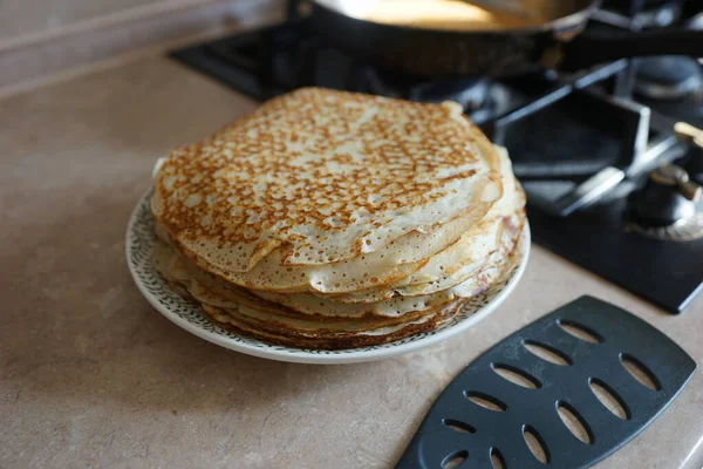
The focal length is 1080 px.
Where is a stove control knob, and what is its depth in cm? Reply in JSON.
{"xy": [664, 197], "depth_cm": 74.6}
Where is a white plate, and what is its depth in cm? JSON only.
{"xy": [277, 351], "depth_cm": 59.3}
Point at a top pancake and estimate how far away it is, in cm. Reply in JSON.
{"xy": [323, 179], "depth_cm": 64.8}
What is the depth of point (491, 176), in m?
0.645
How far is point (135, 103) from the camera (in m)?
0.937
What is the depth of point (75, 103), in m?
0.930
